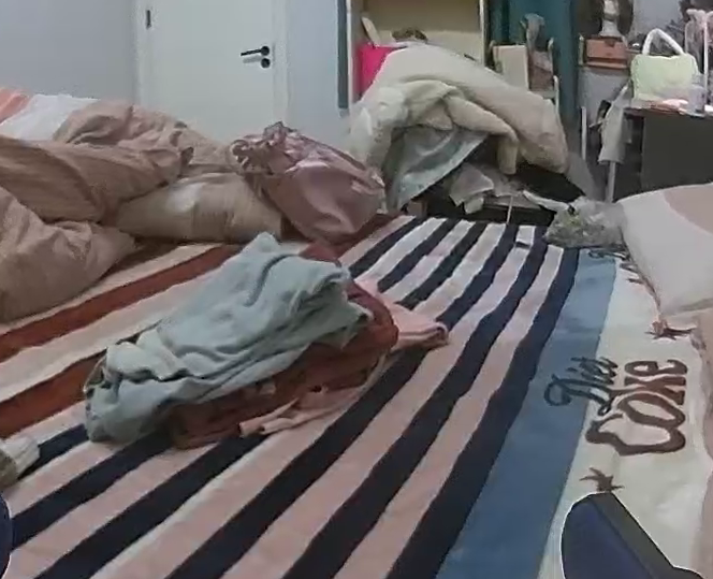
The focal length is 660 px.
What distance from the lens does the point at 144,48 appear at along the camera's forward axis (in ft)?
11.862

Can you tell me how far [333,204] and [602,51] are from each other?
2.272 metres

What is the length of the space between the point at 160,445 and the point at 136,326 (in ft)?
1.011

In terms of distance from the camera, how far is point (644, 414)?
62.3 centimetres

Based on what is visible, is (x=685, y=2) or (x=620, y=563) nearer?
(x=620, y=563)

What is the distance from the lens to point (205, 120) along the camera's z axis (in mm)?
3615

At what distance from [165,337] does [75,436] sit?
0.439 ft

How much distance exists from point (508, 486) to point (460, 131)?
160.9cm

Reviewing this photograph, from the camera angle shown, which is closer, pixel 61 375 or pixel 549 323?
pixel 61 375

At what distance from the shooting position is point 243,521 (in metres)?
0.464

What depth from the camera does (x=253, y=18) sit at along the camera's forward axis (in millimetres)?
3368

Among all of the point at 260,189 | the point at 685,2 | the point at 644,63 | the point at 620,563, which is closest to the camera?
the point at 620,563

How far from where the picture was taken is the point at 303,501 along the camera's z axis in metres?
0.493

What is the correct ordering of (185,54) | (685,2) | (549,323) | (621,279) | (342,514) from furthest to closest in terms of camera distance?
1. (185,54)
2. (685,2)
3. (621,279)
4. (549,323)
5. (342,514)

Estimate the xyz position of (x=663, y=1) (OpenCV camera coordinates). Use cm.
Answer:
(150.9, -137.1, 272.7)

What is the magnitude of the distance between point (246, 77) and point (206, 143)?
225.8 cm

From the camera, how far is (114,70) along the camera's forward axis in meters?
3.494

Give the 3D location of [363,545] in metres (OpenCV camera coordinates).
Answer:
(0.008, 0.180, 0.444)

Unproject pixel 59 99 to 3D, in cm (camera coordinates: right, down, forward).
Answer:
(-64.1, -42.4, 130.4)

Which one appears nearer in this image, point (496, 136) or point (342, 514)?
point (342, 514)

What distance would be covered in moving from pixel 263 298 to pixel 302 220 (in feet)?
2.085

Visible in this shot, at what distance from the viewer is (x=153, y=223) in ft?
3.959

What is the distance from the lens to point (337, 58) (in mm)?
3287
